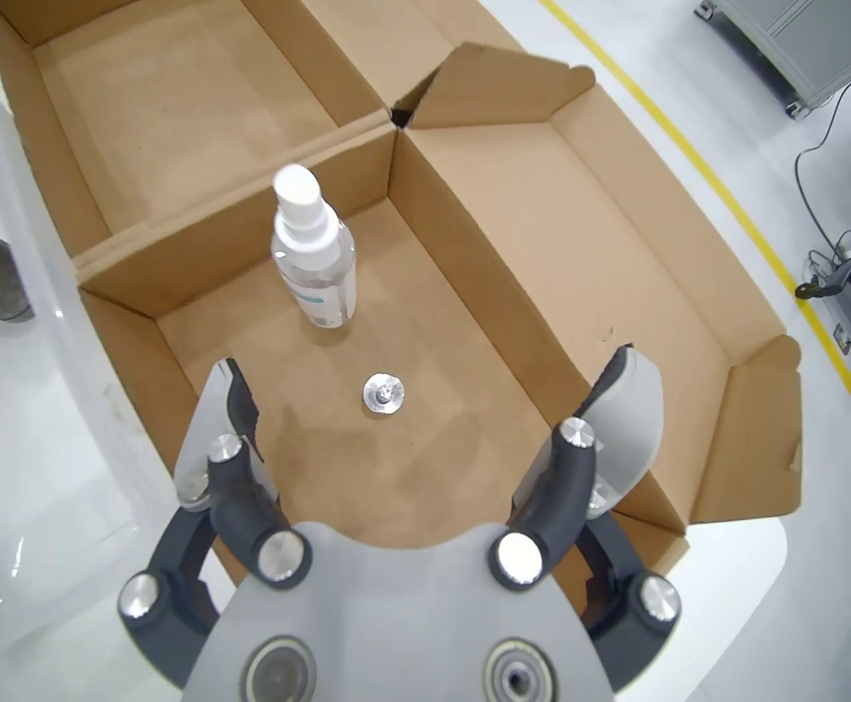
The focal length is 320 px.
(1) Quick check: width of the small silver disc, in centimetres? No need to be exact.
Solution: 3 cm
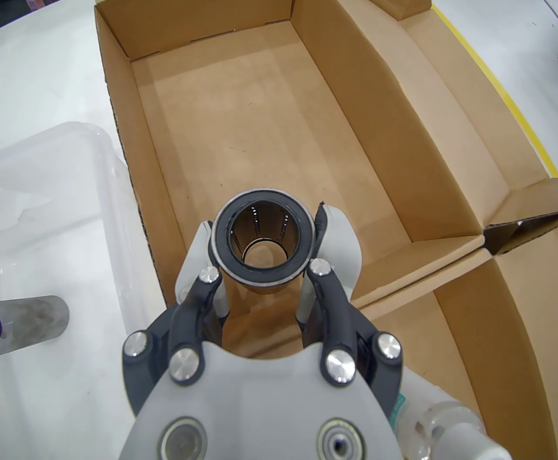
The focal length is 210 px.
(2) Quick check: width of the bearing, in centimetres? No need to be exact.
Solution: 5 cm
